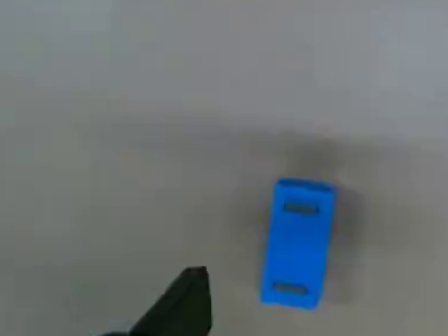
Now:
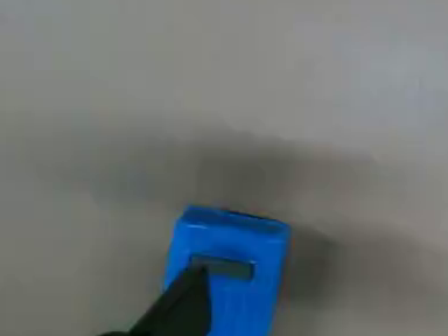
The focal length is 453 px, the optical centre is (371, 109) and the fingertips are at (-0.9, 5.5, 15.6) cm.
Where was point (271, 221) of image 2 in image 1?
[327, 184]
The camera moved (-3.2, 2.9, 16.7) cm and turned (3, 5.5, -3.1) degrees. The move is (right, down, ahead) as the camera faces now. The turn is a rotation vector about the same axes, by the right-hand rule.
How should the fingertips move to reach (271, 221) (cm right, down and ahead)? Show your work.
Match in image 1: (327, 184)
Lens distortion: small, but the shift is too small to rely on once the turn is undone
Depth ≈ 23.4 cm
Right of the camera = (x - centre x) * depth / focal length = (271 - 371) * 23.4 / 453 = -5.2 cm
Down from the camera = (y - centre y) * depth / focal length = (221 - 109) * 23.4 / 453 = 5.8 cm
Offset = (right, down, depth) - fingertips = (-5.2, 5.8, 23.4) - (-0.9, 5.5, 15.6) = (-4.3, 0.3, 7.8) cm
Would closing now pinch that exact spot? no
